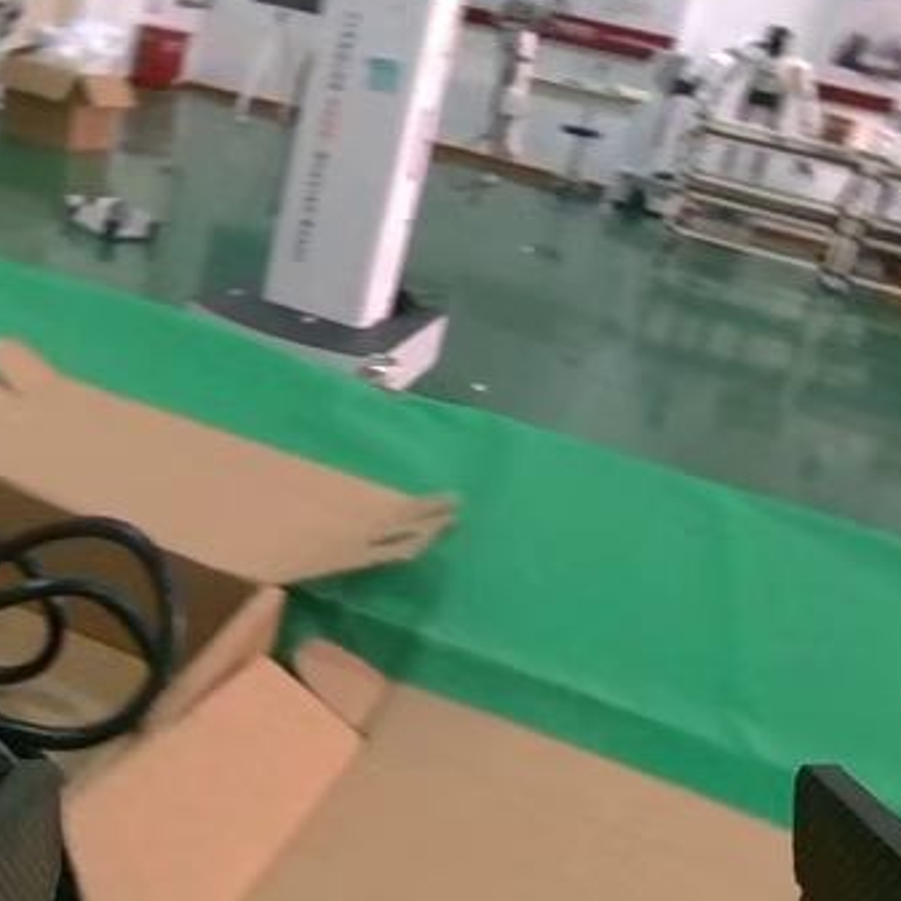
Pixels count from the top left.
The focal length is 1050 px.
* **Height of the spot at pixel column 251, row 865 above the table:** 3 cm
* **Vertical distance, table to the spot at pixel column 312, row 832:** 2 cm
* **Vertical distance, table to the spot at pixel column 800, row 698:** 0 cm
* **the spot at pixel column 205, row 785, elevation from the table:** 4 cm
